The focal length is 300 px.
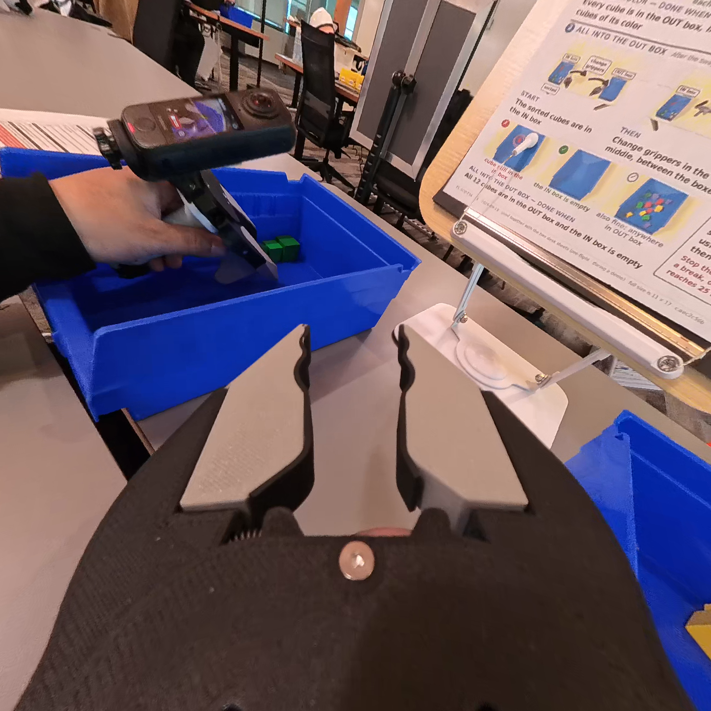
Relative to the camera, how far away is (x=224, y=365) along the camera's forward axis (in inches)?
9.01

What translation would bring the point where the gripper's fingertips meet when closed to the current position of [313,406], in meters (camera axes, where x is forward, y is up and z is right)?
(0.122, -0.062, -0.039)

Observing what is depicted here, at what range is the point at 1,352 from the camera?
0.219m

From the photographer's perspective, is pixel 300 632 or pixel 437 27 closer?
pixel 300 632

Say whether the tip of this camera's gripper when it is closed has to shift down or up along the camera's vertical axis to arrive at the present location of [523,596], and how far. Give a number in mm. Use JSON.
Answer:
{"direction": "down", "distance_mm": 51}

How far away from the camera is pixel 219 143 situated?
206mm

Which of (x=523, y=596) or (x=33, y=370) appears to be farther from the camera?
(x=33, y=370)

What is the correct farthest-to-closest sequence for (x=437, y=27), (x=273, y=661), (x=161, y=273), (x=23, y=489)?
(x=437, y=27)
(x=161, y=273)
(x=23, y=489)
(x=273, y=661)

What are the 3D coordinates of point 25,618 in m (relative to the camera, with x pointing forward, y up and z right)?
(0.141, -0.125, -0.156)

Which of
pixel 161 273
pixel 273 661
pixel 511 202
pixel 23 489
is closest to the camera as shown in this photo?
pixel 273 661

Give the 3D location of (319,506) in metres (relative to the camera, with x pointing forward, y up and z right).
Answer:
(0.217, -0.110, -0.026)

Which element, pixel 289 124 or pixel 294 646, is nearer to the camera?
pixel 294 646

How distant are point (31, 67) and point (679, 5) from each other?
3.387ft

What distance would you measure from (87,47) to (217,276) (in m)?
1.121

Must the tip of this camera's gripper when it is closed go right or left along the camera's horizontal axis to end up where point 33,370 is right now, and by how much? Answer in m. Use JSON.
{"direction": "left", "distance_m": 0.235}

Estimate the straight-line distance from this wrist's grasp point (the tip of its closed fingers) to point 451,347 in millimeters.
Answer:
284

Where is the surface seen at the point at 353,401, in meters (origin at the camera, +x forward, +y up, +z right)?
(0.293, -0.046, -0.002)

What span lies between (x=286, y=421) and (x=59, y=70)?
1060mm

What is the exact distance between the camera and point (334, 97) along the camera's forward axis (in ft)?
7.357

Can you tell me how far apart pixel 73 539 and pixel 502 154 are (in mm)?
422

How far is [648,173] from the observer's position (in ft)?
0.740

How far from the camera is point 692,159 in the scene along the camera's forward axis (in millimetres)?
214

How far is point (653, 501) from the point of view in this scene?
0.255 metres

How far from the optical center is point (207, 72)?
375.4 centimetres

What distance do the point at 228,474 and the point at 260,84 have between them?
654.7cm

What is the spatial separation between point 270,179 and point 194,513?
396 mm

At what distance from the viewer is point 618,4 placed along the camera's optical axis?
0.229m
